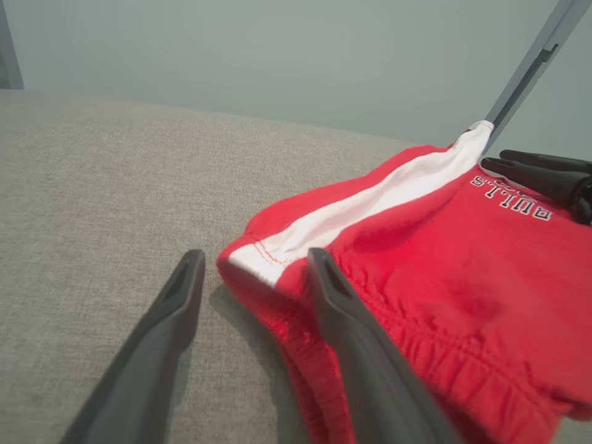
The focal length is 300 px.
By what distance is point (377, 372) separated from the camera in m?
0.066

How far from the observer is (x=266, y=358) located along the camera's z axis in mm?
124

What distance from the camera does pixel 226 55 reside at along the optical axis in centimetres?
54.6

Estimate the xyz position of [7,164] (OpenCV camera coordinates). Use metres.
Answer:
(-0.186, -0.038, 0.172)

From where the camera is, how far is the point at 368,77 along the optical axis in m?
0.616

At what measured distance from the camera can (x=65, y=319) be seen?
111mm

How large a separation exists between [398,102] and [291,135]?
1.417 ft

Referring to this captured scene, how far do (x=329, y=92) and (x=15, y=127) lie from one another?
532mm

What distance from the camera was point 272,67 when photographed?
0.572 m

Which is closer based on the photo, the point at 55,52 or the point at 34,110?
the point at 34,110

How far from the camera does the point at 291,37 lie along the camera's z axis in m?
0.547

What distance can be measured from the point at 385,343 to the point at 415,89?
684 millimetres

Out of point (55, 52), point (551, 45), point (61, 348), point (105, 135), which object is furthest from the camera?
point (551, 45)

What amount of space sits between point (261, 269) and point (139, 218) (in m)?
0.093

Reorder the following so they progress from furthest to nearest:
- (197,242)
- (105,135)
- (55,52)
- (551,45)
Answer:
(551,45), (55,52), (105,135), (197,242)

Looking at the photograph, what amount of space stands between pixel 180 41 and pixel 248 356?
1.878 feet

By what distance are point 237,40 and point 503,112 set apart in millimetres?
593

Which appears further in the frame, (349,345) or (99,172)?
(99,172)

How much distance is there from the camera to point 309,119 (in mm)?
644

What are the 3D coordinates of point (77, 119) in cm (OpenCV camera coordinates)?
(-18.5, -8.7, 23.7)

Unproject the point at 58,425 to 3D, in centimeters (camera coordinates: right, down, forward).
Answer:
(-7.8, 6.7, 8.6)

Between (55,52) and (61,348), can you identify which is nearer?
(61,348)

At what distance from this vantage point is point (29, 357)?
98 millimetres
